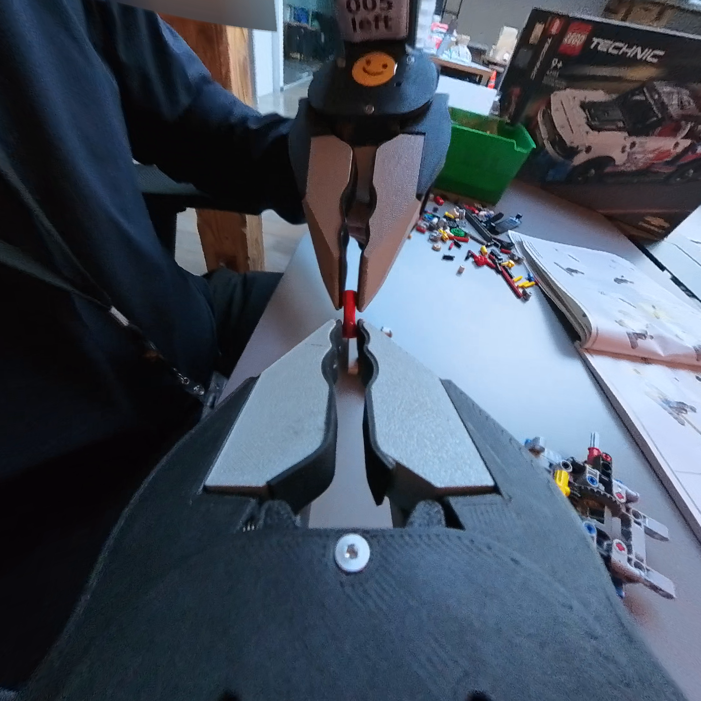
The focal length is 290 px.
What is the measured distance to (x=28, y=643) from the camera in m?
0.19

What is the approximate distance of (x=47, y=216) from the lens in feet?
0.60

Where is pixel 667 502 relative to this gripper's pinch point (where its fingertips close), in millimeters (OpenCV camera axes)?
(234, 126, 64)

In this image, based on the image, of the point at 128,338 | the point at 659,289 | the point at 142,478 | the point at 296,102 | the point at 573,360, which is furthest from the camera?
the point at 296,102

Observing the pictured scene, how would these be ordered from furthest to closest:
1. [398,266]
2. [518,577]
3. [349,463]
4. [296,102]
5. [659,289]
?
[296,102], [659,289], [398,266], [349,463], [518,577]

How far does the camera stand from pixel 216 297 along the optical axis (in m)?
0.43

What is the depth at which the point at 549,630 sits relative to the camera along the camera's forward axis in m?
0.04

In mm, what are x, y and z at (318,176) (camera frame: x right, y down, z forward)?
(-17, -95, 161)

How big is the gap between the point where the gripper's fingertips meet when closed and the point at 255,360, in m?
0.12

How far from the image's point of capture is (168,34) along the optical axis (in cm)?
28.5

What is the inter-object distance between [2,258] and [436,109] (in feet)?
0.82

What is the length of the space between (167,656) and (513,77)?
0.93 m

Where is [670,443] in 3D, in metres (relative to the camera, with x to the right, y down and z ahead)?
(0.268, 0.078, 0.246)

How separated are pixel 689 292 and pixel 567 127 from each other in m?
0.41

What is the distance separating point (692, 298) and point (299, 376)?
65.3cm

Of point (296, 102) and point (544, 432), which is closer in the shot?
point (544, 432)

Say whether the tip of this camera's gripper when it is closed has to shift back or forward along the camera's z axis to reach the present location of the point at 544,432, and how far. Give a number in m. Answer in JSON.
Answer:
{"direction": "forward", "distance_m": 0.087}

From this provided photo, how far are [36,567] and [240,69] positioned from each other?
3.628 ft

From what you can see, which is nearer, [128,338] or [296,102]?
[128,338]

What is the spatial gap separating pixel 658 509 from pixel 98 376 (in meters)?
0.41

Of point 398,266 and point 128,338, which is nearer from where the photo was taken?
point 128,338

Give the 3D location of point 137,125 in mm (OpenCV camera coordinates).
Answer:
(-220, -231, 303)

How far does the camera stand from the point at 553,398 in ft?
0.87

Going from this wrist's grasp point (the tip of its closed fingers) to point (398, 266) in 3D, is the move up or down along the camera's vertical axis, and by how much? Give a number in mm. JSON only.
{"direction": "up", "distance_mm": 93}

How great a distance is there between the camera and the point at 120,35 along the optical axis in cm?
25.2

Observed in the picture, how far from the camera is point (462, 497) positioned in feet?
0.21

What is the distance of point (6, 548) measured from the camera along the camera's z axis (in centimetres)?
20.9
